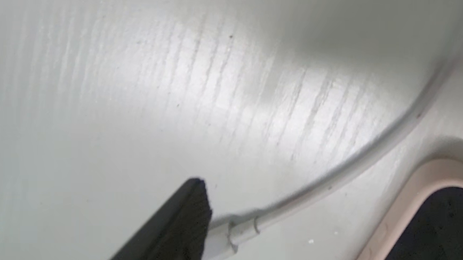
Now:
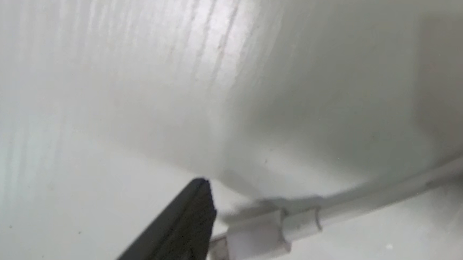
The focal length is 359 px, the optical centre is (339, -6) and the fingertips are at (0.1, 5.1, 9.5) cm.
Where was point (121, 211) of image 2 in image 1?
[105, 240]
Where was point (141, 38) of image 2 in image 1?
[119, 104]
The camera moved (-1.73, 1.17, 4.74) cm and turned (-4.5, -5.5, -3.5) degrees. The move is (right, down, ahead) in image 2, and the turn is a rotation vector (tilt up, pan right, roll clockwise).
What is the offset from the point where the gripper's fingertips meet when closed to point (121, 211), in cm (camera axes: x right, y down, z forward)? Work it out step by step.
Same point in image 1: (105, 240)
Lens distortion: small, but non-square pixels can throw off triangulation
Depth by eye ≈ 11.0 cm
Right of the camera ≈ -6.7 cm
Down from the camera ≈ 6.2 cm
From the fingertips = (right, down, depth) − fingertips = (-6.7, 6.2, 11.0) − (0.1, 5.1, 9.5) = (-6.8, 1.1, 1.5) cm
Would closing now pinch that exact spot? no
